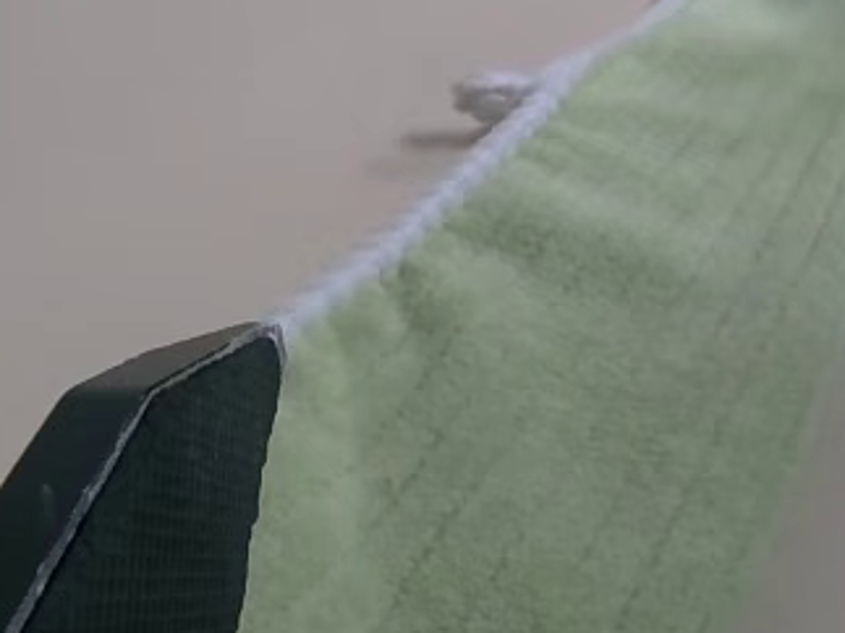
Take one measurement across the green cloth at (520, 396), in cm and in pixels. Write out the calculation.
True size: about 10.3 cm
Endpoints: (304, 316), (777, 493)
Apparent size = sqrt((777 - 304)^2 + (493 - 316)^2) = 505 px
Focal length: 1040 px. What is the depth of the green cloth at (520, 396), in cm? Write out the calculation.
Depth = focal length * true size / apparent size = 1040 * 10.3 / 505 = 21.2 cm
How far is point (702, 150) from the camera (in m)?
0.305
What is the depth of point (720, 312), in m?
0.243
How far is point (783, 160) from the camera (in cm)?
30.9
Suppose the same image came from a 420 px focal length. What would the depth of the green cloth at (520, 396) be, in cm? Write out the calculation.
Depth = focal length * true size / apparent size = 420 * 10.3 / 505 = 8.6 cm
